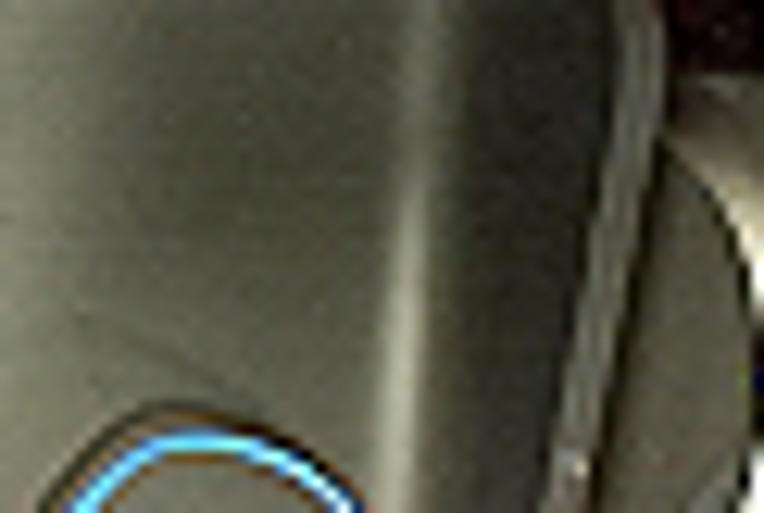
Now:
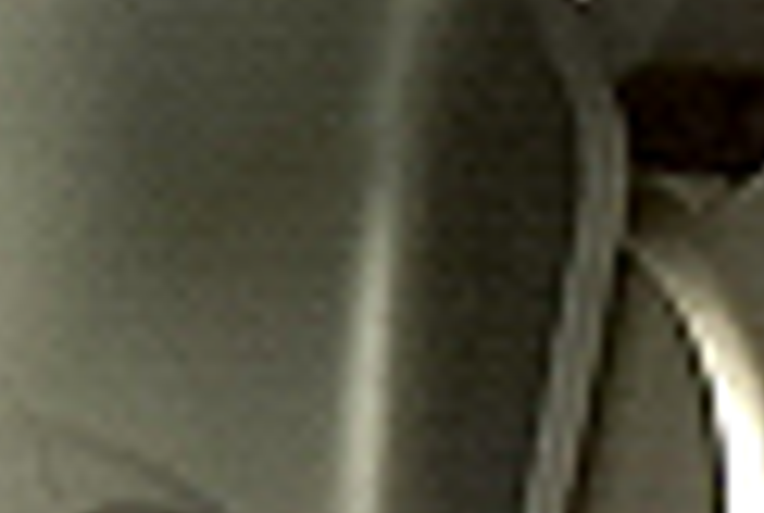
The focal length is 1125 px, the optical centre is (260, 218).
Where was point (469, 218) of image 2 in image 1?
[507, 117]
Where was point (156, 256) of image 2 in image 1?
[200, 157]
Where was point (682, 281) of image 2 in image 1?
[719, 169]
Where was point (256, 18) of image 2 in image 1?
out of view
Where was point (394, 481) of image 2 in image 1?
[433, 382]
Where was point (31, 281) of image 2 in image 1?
[79, 181]
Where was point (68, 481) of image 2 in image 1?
[115, 377]
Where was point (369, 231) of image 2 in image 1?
[408, 133]
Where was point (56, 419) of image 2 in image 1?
[103, 318]
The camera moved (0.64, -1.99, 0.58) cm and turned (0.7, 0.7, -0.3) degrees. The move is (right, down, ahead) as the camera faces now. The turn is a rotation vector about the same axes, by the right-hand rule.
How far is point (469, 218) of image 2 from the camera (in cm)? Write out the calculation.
In image 1: (507, 117)
Lens distortion: small
Without the rotation = (507, 117) rotated by (-0.7, -0.7, 0.3) degrees = (493, 132)
Disparity in y = 132 - 218 = -86 px
Pixels from centre = 132 - 218 = -86 px
Depth = (focal length * move down - pixels from centre * move ahead) / disparity = (1125 * (-1.99) - (-86) * 0.58) / (-86) = (-2238.75 - (-49.88)) / (-86) = -2188.87 / (-86) = 25.5 cm
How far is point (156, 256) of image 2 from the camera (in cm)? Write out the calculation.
In image 1: (200, 157)
Lens distortion: small
Without the rotation = (200, 157) rotated by (-0.7, -0.7, 0.3) degrees = (187, 170)
Disparity in y = 170 - 256 = -86 px
Pixels from centre = 170 - 218 = -48 px
Depth = (focal length * move down - pixels from centre * move ahead) / disparity = (1125 * (-1.99) - (-48) * 0.58) / (-86) = (-2238.75 - (-27.84)) / (-86) = -2210.91 / (-86) = 25.7 cm
